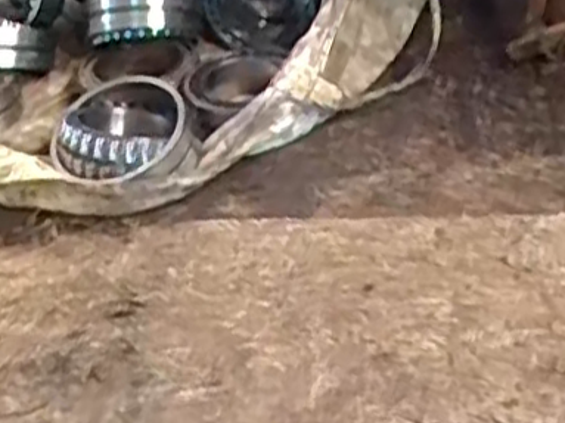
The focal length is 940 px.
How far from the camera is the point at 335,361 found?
1021 mm

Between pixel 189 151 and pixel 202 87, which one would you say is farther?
pixel 202 87

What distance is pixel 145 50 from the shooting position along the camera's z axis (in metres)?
1.503

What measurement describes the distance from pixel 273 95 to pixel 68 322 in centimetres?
40.8

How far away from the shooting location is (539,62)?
1211 millimetres

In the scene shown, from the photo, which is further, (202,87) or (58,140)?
(202,87)

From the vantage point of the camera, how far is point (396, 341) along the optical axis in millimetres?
1025

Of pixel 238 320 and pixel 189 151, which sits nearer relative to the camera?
pixel 238 320

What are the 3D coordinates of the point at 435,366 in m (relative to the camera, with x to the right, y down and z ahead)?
(0.161, 0.163, 0.996)

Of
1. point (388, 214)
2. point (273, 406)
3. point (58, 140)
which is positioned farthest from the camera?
point (58, 140)

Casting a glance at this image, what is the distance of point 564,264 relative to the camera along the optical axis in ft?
3.361

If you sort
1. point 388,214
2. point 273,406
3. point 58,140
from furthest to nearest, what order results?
point 58,140
point 388,214
point 273,406

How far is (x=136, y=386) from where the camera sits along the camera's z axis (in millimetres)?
1037

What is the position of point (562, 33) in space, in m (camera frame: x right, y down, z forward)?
(0.338, -0.216, 1.148)

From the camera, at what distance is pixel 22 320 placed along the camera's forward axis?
1148mm

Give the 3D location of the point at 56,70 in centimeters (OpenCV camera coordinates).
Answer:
(-37.8, -23.7, 155.8)

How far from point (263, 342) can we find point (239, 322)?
47 mm

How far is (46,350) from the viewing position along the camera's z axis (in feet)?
3.616

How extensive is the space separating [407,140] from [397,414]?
416mm

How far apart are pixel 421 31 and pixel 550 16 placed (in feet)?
0.659

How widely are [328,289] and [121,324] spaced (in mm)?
248

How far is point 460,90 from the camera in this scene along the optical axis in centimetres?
128.1

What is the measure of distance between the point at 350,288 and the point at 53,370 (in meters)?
0.354
